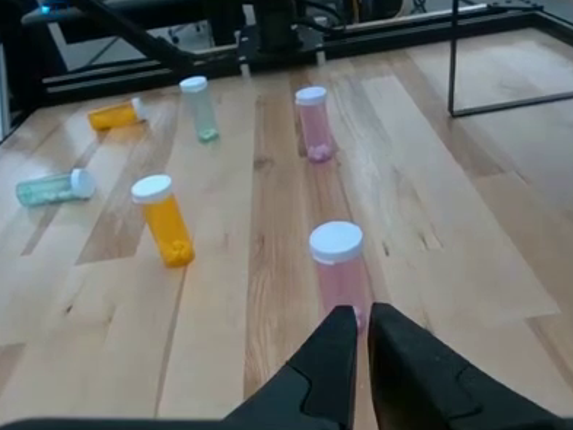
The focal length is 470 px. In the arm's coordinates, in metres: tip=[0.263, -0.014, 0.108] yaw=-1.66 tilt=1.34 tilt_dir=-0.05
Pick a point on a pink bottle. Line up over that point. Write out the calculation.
Pink bottle: at (336, 276)
Going straight down, the gripper lands: below the picture
Offset right in the picture ≈ -0.012 m
Offset up in the picture ≈ 0.104 m
Picture right, in the arm's axes = (cos(yaw), sin(yaw)) = (cos(-1.66), sin(-1.66)) = (-0.089, -0.996)
Picture up, in the arm's axes = (-sin(yaw), cos(yaw)) = (0.996, -0.089)
Move = offset right * picture right + offset up * picture up = -0.012 * (-0.089, -0.996) + 0.104 * (0.996, -0.089) = (0.105, 0.003) m
Goal = tip + move = (0.263, -0.014) + (0.105, 0.003) = (0.368, -0.011) m
Length of the move = sqrt(0.105^2 + 0.003^2) = 0.105 m
Lined up before moving (within 0.02 m)? 0.105 >= 0.02, so no
